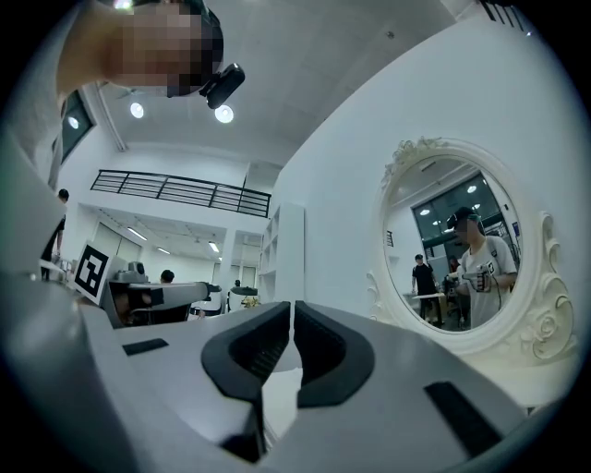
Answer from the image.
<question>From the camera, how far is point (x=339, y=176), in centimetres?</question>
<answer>approximately 88.4 centimetres</answer>
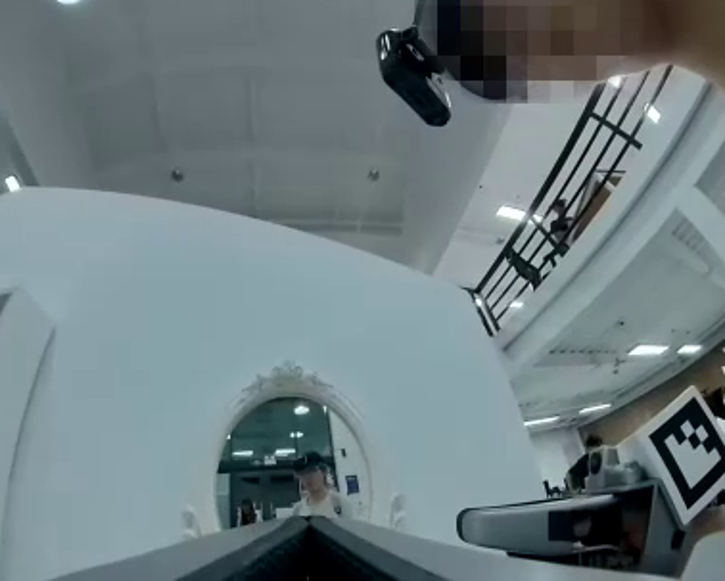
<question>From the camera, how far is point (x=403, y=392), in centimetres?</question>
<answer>approximately 95.8 centimetres</answer>
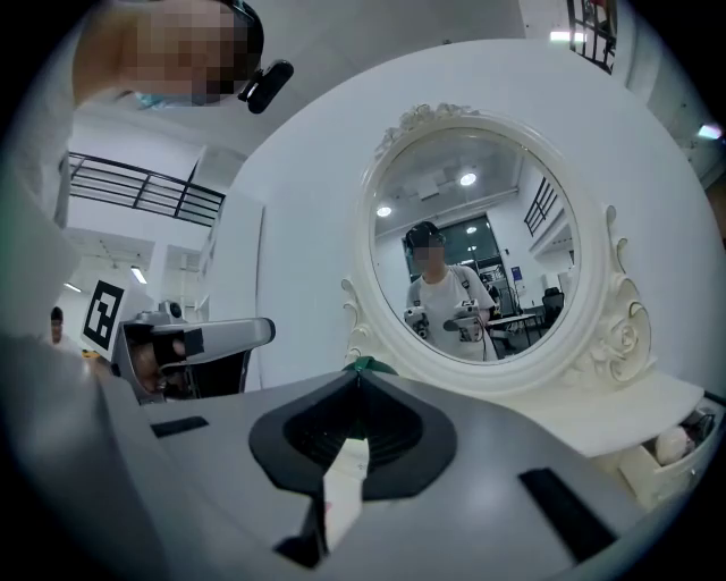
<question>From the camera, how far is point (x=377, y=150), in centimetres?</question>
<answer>approximately 41.7 centimetres</answer>
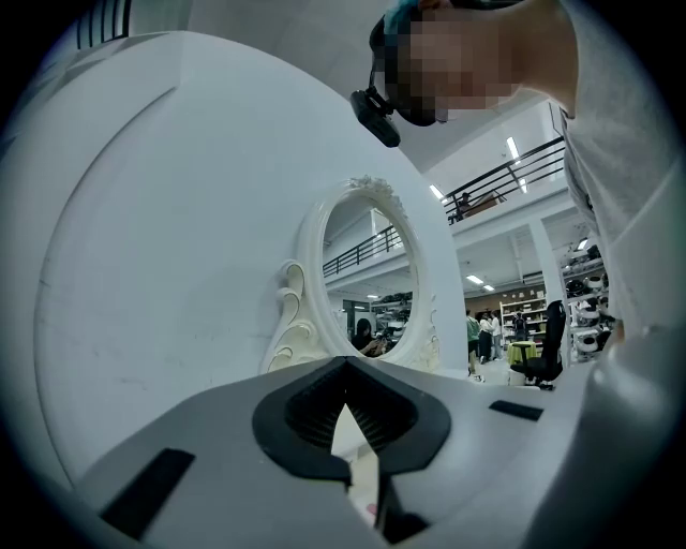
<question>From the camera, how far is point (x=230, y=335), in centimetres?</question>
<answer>approximately 27.3 centimetres</answer>
